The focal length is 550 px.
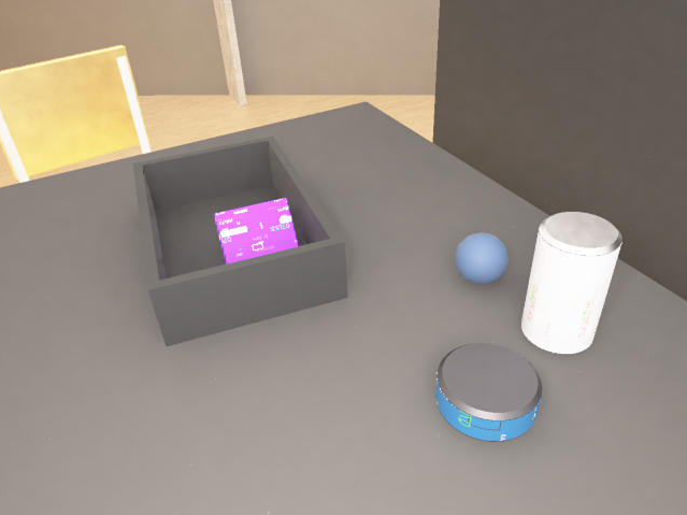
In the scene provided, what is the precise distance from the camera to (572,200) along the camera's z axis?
924 mm

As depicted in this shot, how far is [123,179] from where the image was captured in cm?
88.2

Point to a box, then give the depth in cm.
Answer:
(255, 230), 64.4 cm

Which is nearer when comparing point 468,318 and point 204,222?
point 468,318

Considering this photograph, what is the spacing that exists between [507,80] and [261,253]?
0.588 metres

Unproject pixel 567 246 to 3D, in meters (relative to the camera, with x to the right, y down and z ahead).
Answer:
(0.185, -0.009, 0.469)

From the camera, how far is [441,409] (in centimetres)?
47.5

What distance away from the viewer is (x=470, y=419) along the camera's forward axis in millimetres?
447

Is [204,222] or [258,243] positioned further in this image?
[204,222]

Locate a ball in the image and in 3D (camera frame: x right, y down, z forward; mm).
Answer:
(482, 258), at (145, 1, 589)

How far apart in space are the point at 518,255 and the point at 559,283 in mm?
181

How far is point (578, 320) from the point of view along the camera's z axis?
1.654 feet

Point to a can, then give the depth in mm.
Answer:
(488, 391), 457 mm

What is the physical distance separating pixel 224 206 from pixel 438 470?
488mm

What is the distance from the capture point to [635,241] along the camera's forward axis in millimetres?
835

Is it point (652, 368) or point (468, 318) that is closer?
point (652, 368)

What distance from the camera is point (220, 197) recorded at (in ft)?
2.658

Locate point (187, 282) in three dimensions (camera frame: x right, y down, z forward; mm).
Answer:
(-151, 24, 531)

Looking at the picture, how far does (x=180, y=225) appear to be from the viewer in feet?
2.467

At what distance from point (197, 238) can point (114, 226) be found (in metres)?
0.136
